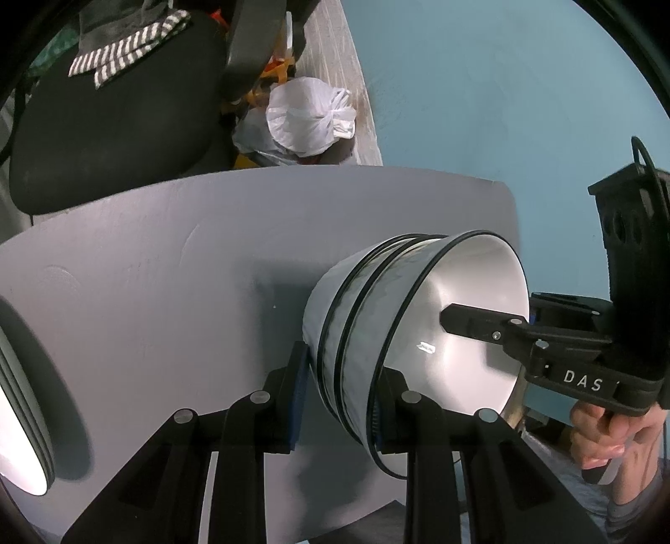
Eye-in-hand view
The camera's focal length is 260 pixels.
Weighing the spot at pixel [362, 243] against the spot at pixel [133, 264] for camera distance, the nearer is the spot at pixel [133, 264].
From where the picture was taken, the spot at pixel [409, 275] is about 83mm away.
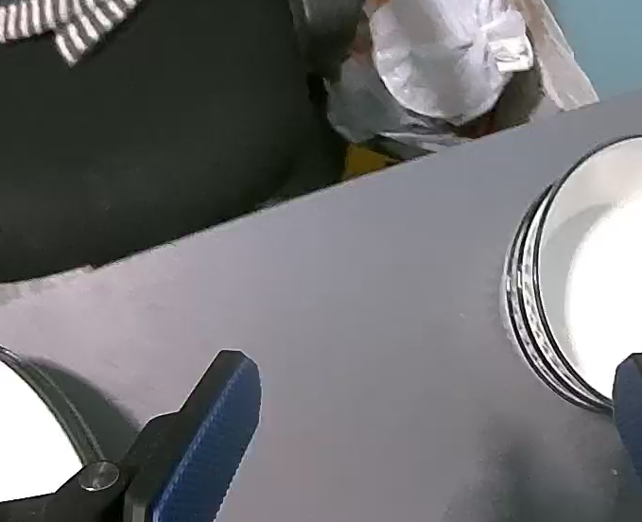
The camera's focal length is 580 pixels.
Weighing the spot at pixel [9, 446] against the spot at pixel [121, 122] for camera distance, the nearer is the spot at pixel [9, 446].
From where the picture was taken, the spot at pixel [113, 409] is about 280mm away.
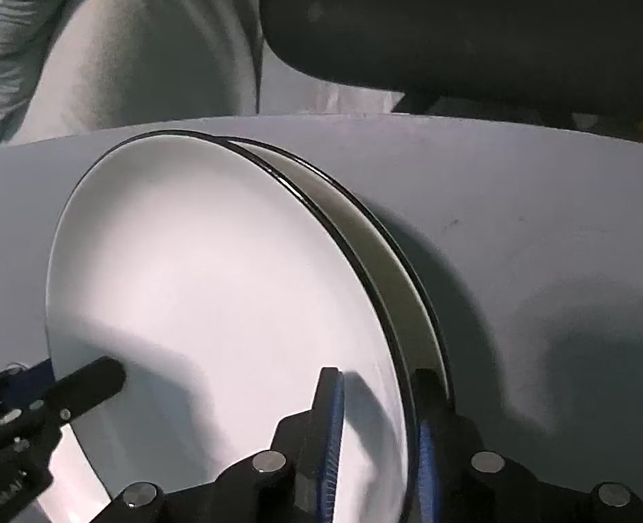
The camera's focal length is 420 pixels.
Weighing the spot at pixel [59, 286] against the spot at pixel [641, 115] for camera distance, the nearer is the spot at pixel [59, 286].
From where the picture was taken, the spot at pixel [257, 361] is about 147mm away.
